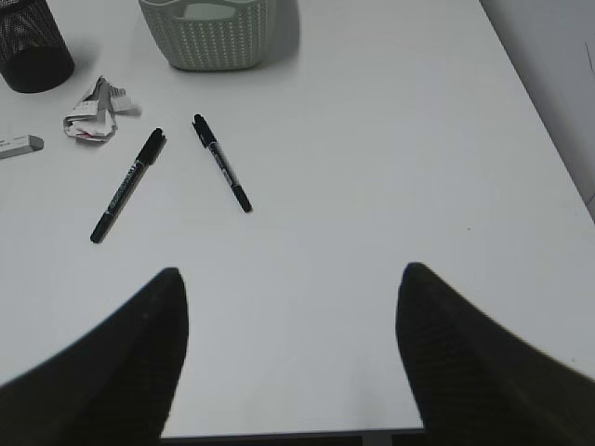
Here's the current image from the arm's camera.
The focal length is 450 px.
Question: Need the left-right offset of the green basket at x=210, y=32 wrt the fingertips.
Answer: Something like 8.0 cm to the left.

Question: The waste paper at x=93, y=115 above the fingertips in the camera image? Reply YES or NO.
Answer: YES.

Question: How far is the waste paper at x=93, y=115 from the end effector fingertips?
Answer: The waste paper is 41.6 cm away.

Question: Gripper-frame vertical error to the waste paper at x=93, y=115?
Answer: You'd move 3.6 cm down.

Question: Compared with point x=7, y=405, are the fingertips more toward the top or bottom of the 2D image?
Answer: The fingertips are nearer the top of the 2D image than point x=7, y=405.

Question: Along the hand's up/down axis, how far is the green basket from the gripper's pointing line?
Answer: Go 4.0 cm up.

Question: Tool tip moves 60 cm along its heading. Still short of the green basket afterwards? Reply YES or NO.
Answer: NO

